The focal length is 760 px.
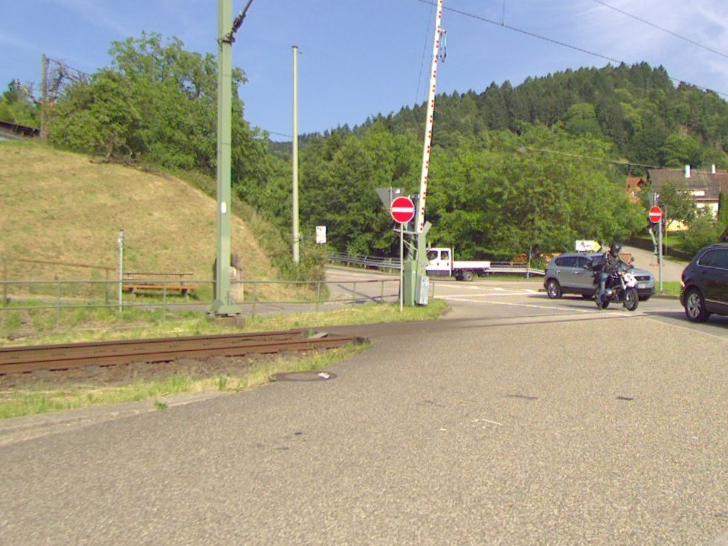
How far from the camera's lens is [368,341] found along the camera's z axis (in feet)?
38.6

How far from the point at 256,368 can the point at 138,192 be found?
2321cm

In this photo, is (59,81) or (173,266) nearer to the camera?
(173,266)

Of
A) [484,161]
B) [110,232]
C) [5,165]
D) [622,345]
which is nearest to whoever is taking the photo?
[622,345]

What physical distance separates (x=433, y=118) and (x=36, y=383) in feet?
44.0

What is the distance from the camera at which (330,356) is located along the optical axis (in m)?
10.0

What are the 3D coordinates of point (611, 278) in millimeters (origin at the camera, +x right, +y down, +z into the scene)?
(6617, 138, 20052)

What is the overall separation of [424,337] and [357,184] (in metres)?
66.5

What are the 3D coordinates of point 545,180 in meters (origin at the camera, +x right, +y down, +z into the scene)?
(13.82, -6.80, 56.78)

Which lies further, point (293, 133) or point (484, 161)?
point (484, 161)

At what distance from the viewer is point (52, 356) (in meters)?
10.8

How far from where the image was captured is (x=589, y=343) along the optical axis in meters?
11.4

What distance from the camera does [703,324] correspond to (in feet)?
49.5

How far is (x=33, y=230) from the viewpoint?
22.1m

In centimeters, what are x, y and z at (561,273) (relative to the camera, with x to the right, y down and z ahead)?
(698, -2, 2655)

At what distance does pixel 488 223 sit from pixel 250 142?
19.3 m

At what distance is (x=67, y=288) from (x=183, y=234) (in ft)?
36.9

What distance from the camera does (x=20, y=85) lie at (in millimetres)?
39783

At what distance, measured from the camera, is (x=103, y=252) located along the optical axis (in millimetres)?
22250

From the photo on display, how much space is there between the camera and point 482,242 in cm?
6716

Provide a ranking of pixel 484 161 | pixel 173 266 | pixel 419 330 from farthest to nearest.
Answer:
1. pixel 484 161
2. pixel 173 266
3. pixel 419 330

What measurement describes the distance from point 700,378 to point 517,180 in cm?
4936
